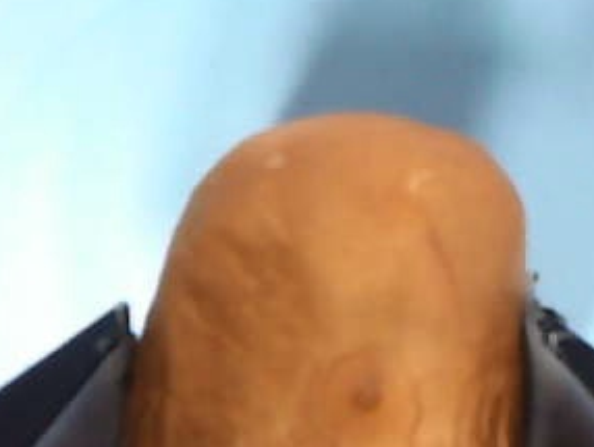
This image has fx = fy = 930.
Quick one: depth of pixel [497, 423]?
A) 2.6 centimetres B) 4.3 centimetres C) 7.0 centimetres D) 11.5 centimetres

D)

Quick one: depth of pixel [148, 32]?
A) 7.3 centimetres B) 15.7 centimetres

B)

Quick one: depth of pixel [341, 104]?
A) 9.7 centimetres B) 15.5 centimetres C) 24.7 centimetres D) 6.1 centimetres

B)

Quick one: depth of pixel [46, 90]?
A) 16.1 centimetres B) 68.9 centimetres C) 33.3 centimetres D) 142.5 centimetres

A)

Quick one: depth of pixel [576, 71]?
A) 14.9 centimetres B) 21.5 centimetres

A)

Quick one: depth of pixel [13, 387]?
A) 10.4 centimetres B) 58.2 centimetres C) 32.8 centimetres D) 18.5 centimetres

A)

